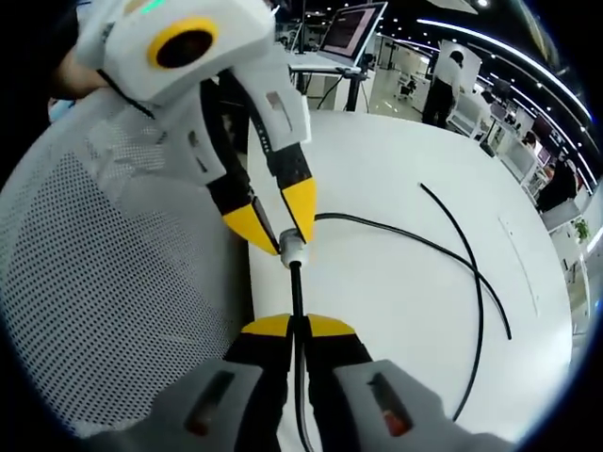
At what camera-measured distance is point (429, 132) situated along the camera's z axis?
53.4 centimetres

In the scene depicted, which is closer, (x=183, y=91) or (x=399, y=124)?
(x=183, y=91)

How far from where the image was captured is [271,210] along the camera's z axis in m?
0.271

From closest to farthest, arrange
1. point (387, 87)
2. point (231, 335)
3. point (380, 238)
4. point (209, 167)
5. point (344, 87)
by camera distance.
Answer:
point (209, 167)
point (231, 335)
point (380, 238)
point (344, 87)
point (387, 87)

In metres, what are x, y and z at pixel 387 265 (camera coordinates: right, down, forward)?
(0.108, 0.047, 0.233)

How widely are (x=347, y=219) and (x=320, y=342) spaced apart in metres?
0.208

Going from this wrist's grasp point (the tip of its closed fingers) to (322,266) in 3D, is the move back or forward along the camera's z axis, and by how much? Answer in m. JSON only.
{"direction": "forward", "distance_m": 0.103}

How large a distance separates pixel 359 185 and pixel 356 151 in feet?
0.362

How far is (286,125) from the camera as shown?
3.86 inches

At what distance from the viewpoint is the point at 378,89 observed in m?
3.502

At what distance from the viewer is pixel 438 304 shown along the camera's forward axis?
20.2cm

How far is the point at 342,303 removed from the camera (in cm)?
20.3

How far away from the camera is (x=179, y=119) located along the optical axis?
0.082 m

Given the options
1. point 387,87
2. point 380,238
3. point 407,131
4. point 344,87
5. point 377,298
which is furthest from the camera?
point 387,87

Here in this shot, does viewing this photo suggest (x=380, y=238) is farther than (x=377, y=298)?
Yes

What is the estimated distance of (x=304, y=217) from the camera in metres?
0.127

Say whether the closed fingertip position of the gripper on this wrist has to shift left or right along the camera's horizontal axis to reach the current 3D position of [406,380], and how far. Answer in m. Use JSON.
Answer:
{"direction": "right", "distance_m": 0.030}

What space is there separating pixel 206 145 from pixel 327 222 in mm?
196

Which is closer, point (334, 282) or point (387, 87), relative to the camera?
point (334, 282)

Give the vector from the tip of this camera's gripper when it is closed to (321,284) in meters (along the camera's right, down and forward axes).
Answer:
(0.018, 0.001, 0.089)

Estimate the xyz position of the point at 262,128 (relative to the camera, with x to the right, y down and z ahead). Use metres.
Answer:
(-0.022, -0.055, 0.099)

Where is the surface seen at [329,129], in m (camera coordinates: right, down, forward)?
(0.065, -0.236, 0.431)

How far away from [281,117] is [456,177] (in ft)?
1.647

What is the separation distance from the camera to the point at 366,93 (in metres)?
1.573

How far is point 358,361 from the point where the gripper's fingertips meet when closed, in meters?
0.066

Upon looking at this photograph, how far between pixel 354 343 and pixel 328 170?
11.69 inches
